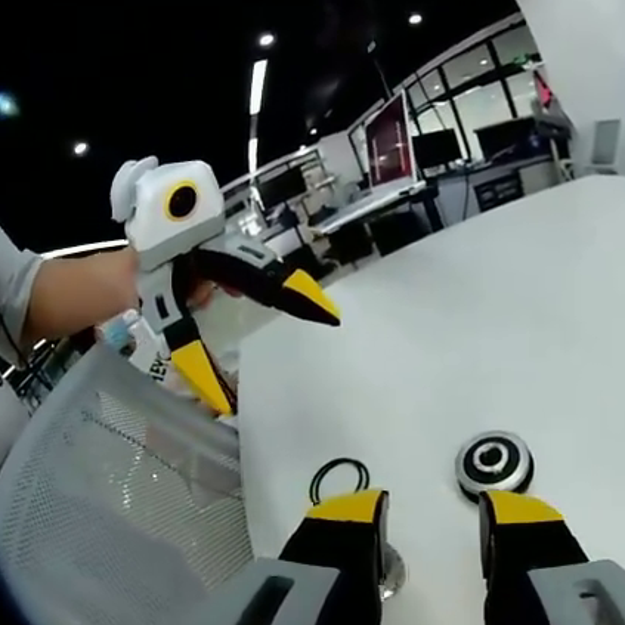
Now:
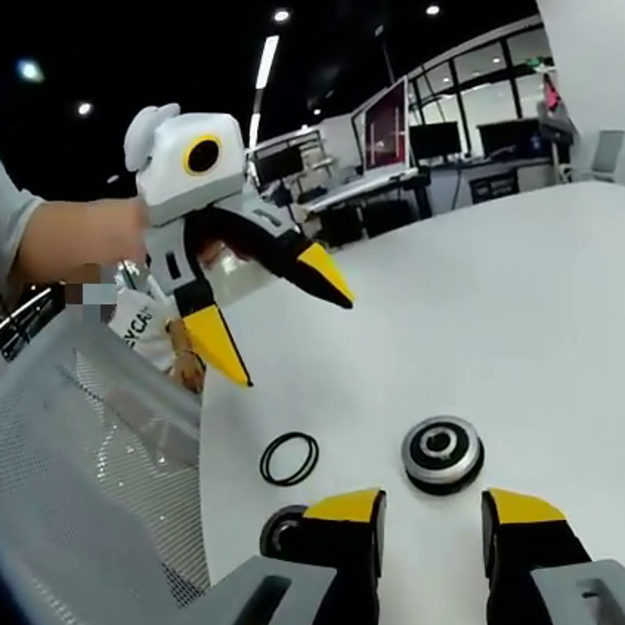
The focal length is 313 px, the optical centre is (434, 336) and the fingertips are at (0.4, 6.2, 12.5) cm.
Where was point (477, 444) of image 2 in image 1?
[527, 456]
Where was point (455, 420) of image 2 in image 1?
[504, 434]
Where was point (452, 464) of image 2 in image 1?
[505, 478]
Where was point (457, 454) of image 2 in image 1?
[509, 467]
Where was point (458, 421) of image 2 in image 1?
[507, 435]
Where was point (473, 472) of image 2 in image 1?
[524, 483]
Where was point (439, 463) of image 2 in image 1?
[492, 477]
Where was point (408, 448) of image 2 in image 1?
[461, 464]
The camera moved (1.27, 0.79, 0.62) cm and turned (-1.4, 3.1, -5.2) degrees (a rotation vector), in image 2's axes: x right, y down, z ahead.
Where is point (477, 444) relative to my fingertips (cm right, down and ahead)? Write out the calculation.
Same point in image 1: (527, 456)
Lens distortion: too large to triangulate
Depth ≈ 15.1 cm
Right of the camera ≈ 2.2 cm
Down from the camera ≈ 5.5 cm
From the fingertips = (right, down, depth) - fingertips = (2.2, 5.5, 15.1) - (0.4, 6.2, 12.5) = (1.8, -0.7, 2.6) cm
Would the fingertips close on that exact spot? no
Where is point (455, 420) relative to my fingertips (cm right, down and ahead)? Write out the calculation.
Same point in image 1: (504, 434)
Lens distortion: small
Without the rotation = (504, 434) rotated by (1.4, -3.1, 5.2) degrees = (477, 430)
Shift in x = 477 - 455 = 22 px
Pixels from centre = 477 - 434 = 43 px
Depth = (focal length × move right - pixels from centre × move ahead) / shift = (313 × 1.27 - 43 × 0.62) / 22 = (397.51 - 26.66) / 22 = 370.85 / 22 = 16.9 cm
Right of the camera ≈ 1.2 cm
Down from the camera ≈ 4.7 cm
From the fingertips = (right, down, depth) - fingertips = (1.2, 4.7, 16.9) - (0.4, 6.2, 12.5) = (0.8, -1.5, 4.4) cm
Would the fingertips close on that exact spot? no
